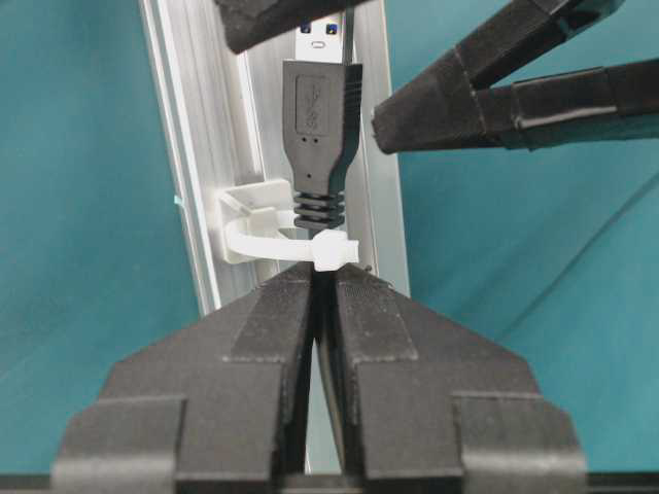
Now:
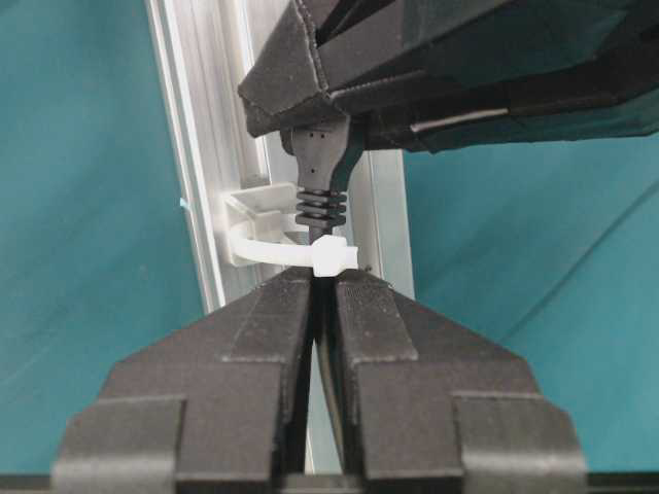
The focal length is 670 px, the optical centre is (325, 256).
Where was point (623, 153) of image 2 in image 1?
[622, 152]
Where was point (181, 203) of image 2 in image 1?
[175, 200]
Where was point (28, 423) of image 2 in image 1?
[22, 422]
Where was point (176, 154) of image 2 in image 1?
[170, 153]
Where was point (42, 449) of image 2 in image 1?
[37, 448]
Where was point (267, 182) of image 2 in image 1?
[261, 179]
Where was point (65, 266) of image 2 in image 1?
[59, 264]
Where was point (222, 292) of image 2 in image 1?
[217, 291]
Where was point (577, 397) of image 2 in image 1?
[575, 397]
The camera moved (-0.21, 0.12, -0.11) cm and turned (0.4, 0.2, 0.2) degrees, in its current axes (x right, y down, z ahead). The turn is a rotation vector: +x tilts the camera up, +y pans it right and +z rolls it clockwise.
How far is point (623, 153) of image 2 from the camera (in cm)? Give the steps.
In image 1: (622, 152)
Lens distortion: small
Without the rotation = (622, 152) rotated by (-0.4, -0.2, -0.2) degrees = (619, 156)
Shift in x = 619 - 623 = -4 px, too small to triangulate
Depth by eye: about 26.2 cm
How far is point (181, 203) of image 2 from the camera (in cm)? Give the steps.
In image 1: (175, 200)
Lens distortion: small
Without the rotation = (175, 200) rotated by (-0.4, -0.2, -0.2) degrees = (172, 205)
Shift in x = 172 - 181 = -9 px, too small to triangulate
Depth by eye: about 19.6 cm
